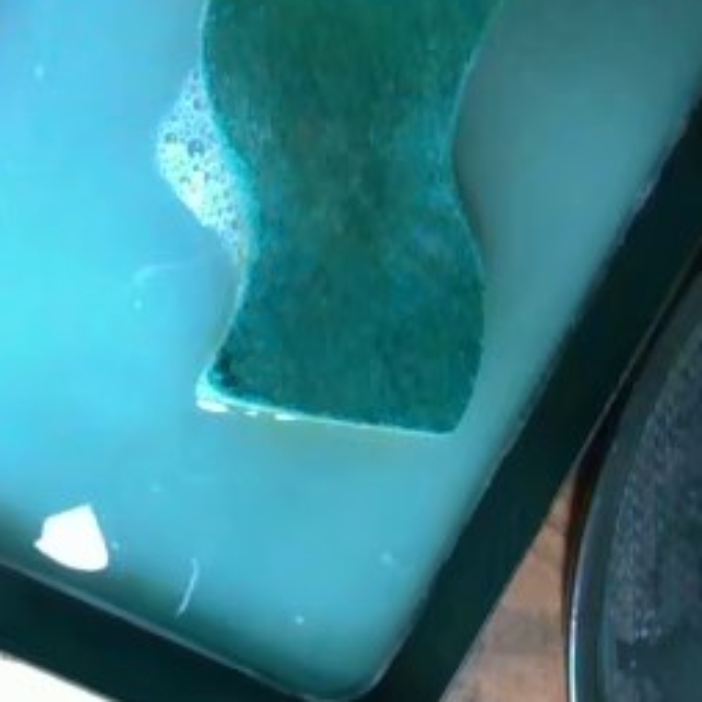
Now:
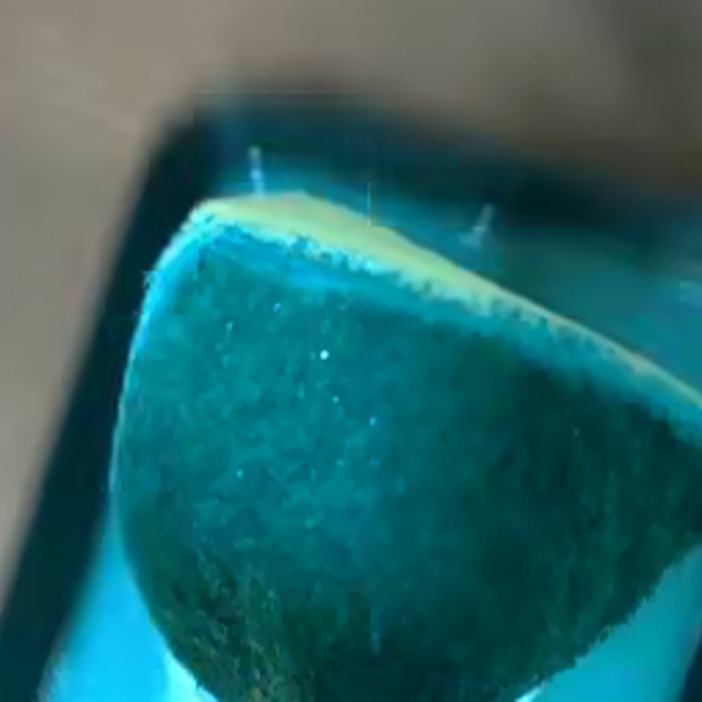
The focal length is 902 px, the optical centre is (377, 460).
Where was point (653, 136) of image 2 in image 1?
out of view
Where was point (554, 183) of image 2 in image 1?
out of view
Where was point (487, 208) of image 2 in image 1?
out of view
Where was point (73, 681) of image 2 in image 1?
out of view
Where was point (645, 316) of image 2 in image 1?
out of view
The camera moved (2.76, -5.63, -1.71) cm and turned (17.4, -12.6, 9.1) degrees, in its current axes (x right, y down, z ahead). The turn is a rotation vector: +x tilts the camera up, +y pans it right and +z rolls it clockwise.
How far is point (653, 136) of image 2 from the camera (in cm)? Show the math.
In image 1: out of view, so can't triangulate
Estimated depth: about 26.5 cm
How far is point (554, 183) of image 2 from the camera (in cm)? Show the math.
In image 1: out of view, so can't triangulate
Estimated depth: about 26.3 cm
